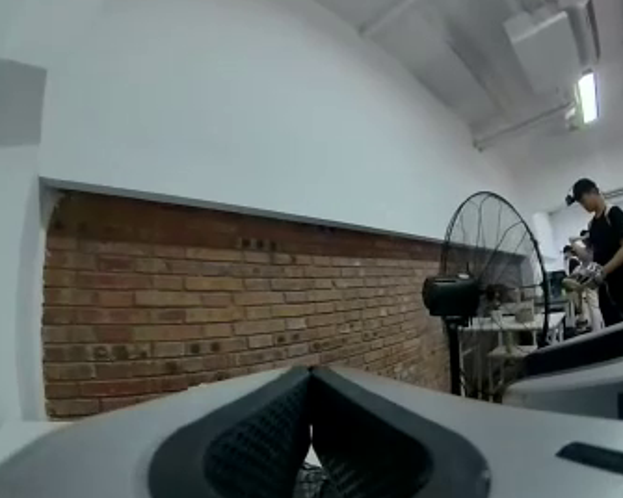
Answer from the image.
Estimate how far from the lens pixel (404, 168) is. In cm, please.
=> Approximately 184.1 cm.
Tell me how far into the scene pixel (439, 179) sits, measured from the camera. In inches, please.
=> That's 87.1 in.
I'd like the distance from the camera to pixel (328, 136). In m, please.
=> It's 1.388 m away.
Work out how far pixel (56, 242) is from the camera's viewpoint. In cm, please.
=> It's roughly 71.4 cm from the lens.
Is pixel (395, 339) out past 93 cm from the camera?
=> yes
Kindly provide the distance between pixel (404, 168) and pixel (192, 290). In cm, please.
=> About 155.8 cm.
